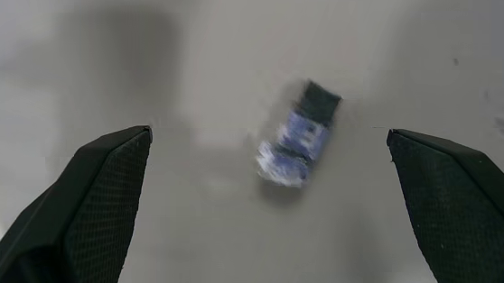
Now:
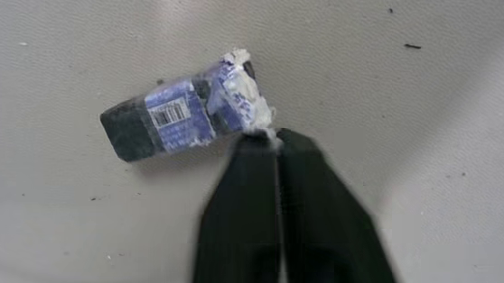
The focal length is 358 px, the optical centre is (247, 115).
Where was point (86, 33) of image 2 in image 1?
[250, 98]
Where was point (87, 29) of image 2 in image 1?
[252, 95]
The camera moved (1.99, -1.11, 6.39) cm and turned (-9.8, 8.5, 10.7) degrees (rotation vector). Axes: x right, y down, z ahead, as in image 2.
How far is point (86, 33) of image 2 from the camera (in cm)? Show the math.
Match in image 1: (250, 98)
Lens distortion: small
Corrected for the turn = (250, 98) rotated by (9.8, -8.5, -10.7) degrees = (187, 40)
Shift in x = 187 - 86 = 101 px
Pixels from centre = 187 - 247 = -60 px
Depth = (focal length · move right - pixels from centre · move ahead) / shift = (358 · 1.99 - (-60) · 6.39) / 101 = (712.42 - (-383.4)) / 101 = 1095.82 / 101 = 10.8 cm
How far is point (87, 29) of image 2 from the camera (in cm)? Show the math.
Match in image 1: (252, 95)
Lens distortion: small
Corrected for the turn = (252, 95) rotated by (9.8, -8.5, -10.7) degrees = (188, 37)
Shift in x = 188 - 87 = 101 px
Pixels from centre = 188 - 247 = -59 px
Depth = (focal length · move right - pixels from centre · move ahead) / shift = (358 · 1.99 - (-59) · 6.39) / 101 = (712.42 - (-377.01)) / 101 = 1089.43 / 101 = 10.8 cm
